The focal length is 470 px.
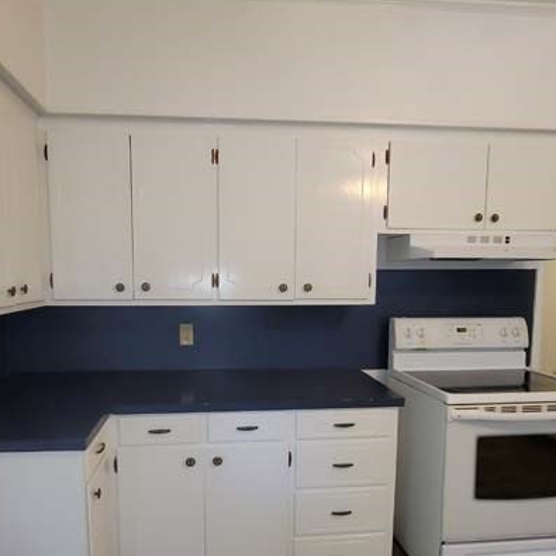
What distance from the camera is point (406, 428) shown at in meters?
2.39

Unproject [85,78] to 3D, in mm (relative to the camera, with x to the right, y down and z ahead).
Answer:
(-852, -869, 2103)

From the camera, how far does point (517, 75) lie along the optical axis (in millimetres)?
2376

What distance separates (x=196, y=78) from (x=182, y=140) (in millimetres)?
267

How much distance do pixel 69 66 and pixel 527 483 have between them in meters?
2.76

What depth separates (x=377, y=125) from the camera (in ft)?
7.61

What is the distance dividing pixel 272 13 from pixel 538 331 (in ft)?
7.30

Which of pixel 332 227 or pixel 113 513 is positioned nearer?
pixel 113 513

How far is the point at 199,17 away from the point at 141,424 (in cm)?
179

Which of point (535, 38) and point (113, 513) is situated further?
point (535, 38)

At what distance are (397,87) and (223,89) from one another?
80cm

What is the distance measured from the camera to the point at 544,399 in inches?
81.5

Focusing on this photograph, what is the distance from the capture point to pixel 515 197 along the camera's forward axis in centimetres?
242

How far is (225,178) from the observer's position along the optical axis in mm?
2230

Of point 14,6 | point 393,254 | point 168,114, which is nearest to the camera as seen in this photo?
point 14,6

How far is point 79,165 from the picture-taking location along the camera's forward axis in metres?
2.15

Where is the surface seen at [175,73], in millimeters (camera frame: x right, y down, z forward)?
(-461, -893, 2144)

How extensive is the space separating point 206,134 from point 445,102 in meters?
1.13

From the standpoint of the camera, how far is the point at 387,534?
2.08m

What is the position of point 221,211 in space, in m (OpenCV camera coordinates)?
(-0.27, -0.30, 2.23)

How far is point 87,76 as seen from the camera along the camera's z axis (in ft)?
6.90

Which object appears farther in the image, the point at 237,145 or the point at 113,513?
the point at 237,145

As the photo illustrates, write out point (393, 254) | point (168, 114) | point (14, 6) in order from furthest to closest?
point (393, 254) > point (168, 114) > point (14, 6)
